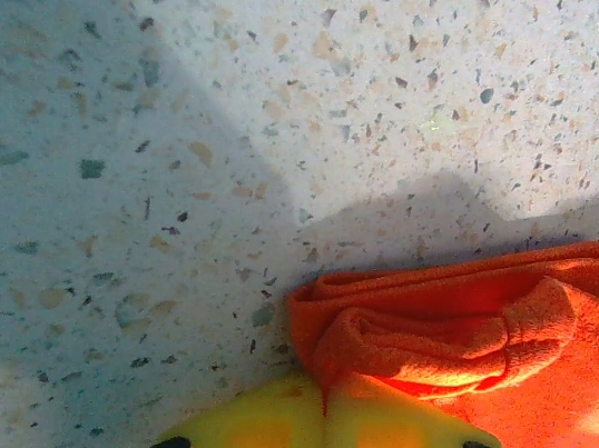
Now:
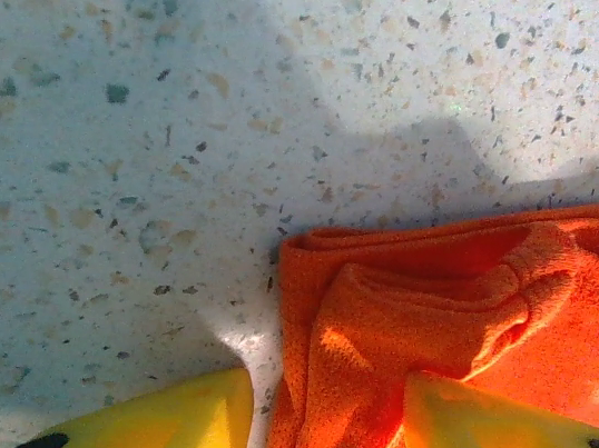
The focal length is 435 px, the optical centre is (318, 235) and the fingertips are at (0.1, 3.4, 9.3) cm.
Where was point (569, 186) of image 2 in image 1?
[545, 228]
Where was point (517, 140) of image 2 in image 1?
[498, 189]
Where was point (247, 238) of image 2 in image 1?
[230, 304]
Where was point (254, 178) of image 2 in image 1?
[238, 244]
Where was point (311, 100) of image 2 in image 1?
[297, 164]
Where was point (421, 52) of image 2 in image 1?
[408, 111]
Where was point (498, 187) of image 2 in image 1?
[479, 234]
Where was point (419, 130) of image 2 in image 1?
[405, 186]
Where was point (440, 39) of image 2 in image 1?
[427, 97]
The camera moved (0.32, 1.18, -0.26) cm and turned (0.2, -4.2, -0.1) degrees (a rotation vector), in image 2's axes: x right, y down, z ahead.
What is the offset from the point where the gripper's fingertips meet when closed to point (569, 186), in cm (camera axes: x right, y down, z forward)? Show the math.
Match in image 1: (545, 228)
Lens distortion: small
Corrected for the turn = (545, 228) rotated by (-0.2, 4.2, 0.1) degrees = (587, 230)
Disparity in y = 230 - 186 = 44 px
Pixels from centre = 230 - 235 = -5 px
Depth = (focal length * move down - pixels from centre * move ahead) / disparity = (435 * 1.18 - (-5) * (-0.26)) / 44 = (513.3 - 1.3) / 44 = 512 / 44 = 11.6 cm
Right of the camera = (x - centre x) * depth / focal length = (569 - 318) * 11.6 / 435 = 6.7 cm
Down from the camera = (y - centre y) * depth / focal length = (186 - 235) * 11.6 / 435 = -1.3 cm
Offset = (right, down, depth) - fingertips = (6.7, -1.3, 11.6) - (0.1, 3.4, 9.3) = (6.6, -4.7, 2.3) cm
If I closed now, would that point be between the fingertips? no
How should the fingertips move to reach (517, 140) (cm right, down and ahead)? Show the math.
Match in image 1: (498, 189)
Lens distortion: small
Corrected for the turn = (498, 189) rotated by (-0.2, 4.2, 0.1) degrees = (537, 189)
Disparity in y = 189 - 140 = 49 px
Pixels from centre = 189 - 235 = -46 px
Depth = (focal length * move down - pixels from centre * move ahead) / disparity = (435 * 1.18 - (-46) * (-0.26)) / 49 = (513.3 - 11.96) / 49 = 501.34 / 49 = 10.2 cm
Right of the camera = (x - centre x) * depth / focal length = (517 - 318) * 10.2 / 435 = 4.7 cm
Down from the camera = (y - centre y) * depth / focal length = (140 - 235) * 10.2 / 435 = -2.2 cm
Offset = (right, down, depth) - fingertips = (4.7, -2.2, 10.2) - (0.1, 3.4, 9.3) = (4.6, -5.6, 0.9) cm
If I closed now, would that point be between the fingertips? no
